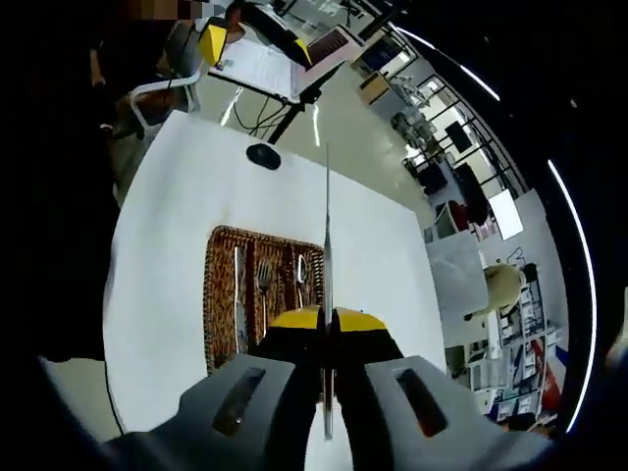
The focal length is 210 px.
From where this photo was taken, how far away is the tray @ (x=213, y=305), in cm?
31.1
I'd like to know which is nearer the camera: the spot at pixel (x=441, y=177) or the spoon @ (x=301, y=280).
spoon @ (x=301, y=280)
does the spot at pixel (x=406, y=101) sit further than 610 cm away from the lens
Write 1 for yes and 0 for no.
0
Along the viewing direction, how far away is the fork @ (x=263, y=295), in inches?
15.0
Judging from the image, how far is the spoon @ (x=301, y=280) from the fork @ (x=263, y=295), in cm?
9.4
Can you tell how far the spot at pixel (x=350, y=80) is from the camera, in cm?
455.7
